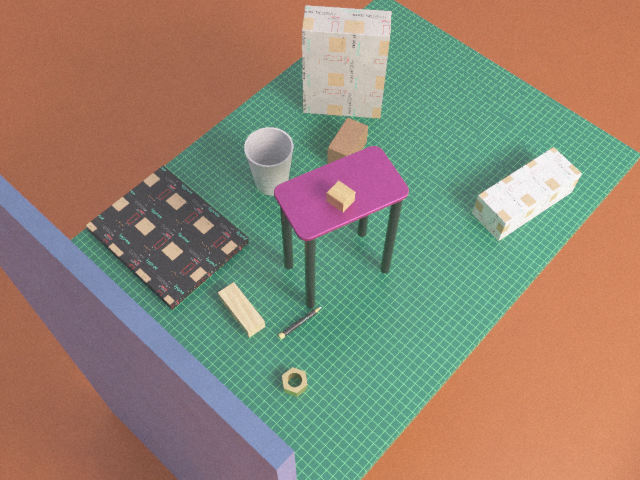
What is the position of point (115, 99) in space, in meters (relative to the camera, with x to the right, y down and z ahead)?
(-0.692, -0.475, 2.522)

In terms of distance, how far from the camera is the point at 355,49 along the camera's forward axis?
1355 millimetres

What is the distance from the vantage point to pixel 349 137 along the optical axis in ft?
4.673

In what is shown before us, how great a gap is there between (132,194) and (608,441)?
1383 mm

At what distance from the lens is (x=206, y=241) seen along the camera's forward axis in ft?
4.405

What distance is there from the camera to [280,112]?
1.522 m

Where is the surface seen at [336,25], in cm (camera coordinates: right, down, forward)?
(3.0, -38.3, 133.3)

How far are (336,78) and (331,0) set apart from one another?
4.808 ft

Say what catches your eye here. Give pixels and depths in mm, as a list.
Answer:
- cup [269, 153]: 1411 mm
- nut [290, 375]: 1225 mm

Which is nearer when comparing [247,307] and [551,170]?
[247,307]

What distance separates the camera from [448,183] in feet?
4.714

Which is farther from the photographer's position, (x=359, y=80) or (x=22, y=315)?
(x=22, y=315)

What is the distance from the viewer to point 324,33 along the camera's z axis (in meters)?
1.328

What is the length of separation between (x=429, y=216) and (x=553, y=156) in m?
0.257

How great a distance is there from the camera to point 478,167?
1.457 meters

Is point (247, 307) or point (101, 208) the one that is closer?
point (247, 307)

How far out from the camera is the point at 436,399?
200.6 centimetres

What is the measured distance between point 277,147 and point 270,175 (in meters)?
0.075
